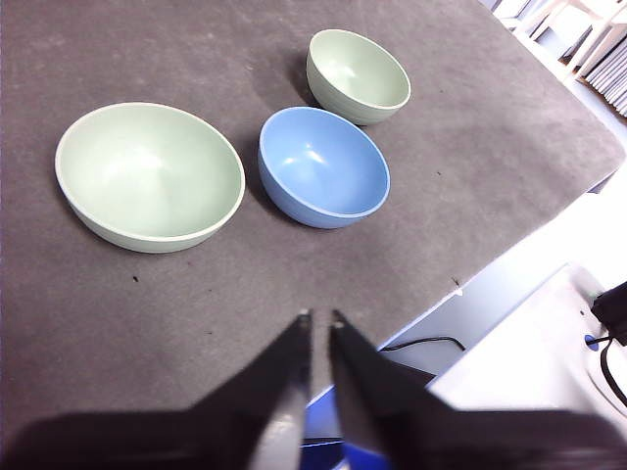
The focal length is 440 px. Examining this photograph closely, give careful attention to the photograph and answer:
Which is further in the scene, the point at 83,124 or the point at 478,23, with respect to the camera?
the point at 478,23

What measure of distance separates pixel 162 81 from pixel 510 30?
0.832 meters

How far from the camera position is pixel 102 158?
369 mm

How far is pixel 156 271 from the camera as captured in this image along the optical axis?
0.363 m

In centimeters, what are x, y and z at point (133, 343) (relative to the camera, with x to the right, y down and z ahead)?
(-13.6, 7.8, 32.4)

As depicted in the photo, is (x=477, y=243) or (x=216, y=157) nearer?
(x=216, y=157)

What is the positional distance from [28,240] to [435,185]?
0.442 m

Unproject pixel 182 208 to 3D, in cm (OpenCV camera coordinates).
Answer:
(-12.1, -2.4, 39.2)

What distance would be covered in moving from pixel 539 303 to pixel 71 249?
508 mm

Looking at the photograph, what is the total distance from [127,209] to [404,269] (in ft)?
0.899

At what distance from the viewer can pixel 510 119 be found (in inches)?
29.77

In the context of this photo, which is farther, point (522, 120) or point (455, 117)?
point (522, 120)

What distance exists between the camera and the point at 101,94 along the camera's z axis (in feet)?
1.442

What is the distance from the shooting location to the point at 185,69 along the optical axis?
0.507m

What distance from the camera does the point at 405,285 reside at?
459mm

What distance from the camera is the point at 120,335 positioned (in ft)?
1.063

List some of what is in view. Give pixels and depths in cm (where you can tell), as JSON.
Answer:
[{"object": "cable", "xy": [420, 341]}, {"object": "blue bowl", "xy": [323, 166], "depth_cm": 49.4}]

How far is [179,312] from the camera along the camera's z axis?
13.81 inches
